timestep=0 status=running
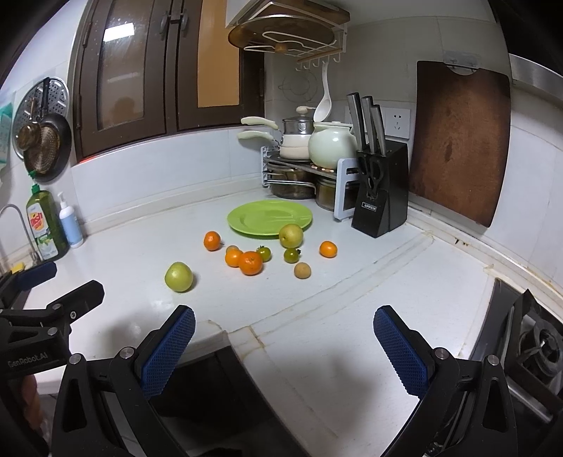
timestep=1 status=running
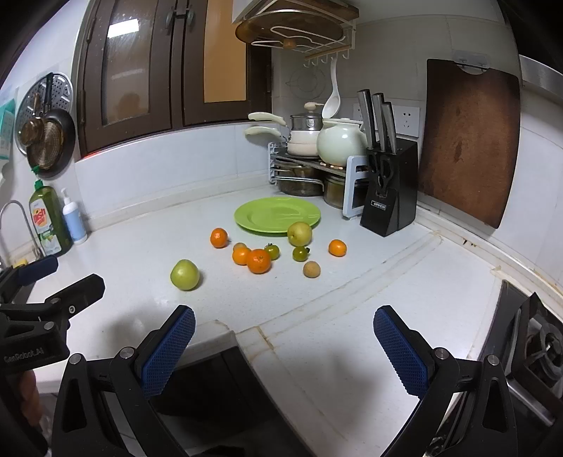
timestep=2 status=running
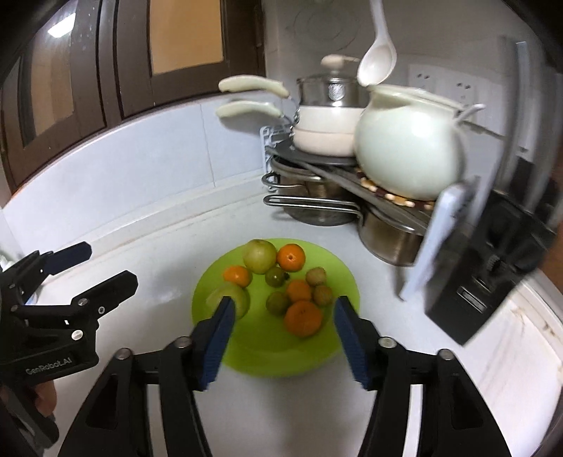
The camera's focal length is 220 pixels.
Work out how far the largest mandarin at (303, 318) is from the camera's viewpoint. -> Roughly 22.7 cm.
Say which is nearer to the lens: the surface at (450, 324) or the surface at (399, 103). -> The surface at (399, 103).
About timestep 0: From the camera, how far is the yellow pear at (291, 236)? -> Roughly 43.7 cm.
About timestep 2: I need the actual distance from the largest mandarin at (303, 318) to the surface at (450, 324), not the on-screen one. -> Roughly 20.1 cm.
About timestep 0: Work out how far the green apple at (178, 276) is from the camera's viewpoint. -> Roughly 32.2 cm.
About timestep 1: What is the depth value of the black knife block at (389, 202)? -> Roughly 45.3 cm.
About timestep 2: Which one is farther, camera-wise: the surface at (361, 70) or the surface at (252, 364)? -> The surface at (361, 70).
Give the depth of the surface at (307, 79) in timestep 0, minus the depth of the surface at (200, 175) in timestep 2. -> 18.5 cm.
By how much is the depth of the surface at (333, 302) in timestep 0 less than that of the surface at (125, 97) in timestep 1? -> 14.7 cm.
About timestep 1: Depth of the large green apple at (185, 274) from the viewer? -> Roughly 31.8 cm.
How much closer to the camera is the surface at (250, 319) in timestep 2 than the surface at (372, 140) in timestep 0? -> 13.4 cm.
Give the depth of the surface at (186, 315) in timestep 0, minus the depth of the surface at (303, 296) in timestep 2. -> -16.1 cm.
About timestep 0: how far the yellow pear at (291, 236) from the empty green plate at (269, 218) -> Roughly 17.0 cm.
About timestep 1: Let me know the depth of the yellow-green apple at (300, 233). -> Roughly 42.9 cm.
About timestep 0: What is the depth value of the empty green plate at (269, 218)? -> Roughly 59.0 cm.
